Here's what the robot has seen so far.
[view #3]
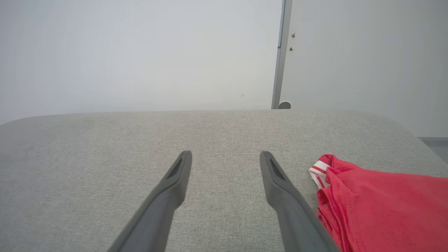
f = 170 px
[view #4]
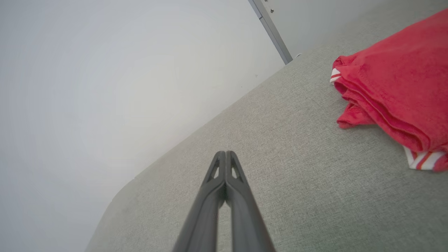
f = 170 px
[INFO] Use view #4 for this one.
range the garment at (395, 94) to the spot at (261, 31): 47.3 cm.
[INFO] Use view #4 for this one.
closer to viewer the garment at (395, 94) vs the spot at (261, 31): The garment at (395, 94).
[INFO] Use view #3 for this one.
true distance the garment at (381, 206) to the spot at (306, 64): 53.4 cm.
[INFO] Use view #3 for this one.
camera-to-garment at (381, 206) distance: 15.1 cm.
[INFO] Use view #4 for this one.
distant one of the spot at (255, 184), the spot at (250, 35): The spot at (250, 35).
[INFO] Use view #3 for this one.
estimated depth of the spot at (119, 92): 62.0 cm.
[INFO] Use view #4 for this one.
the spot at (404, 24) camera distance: 24.3 cm.
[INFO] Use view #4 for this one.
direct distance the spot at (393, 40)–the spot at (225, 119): 30.5 cm.
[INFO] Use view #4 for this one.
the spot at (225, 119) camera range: 41.0 cm.
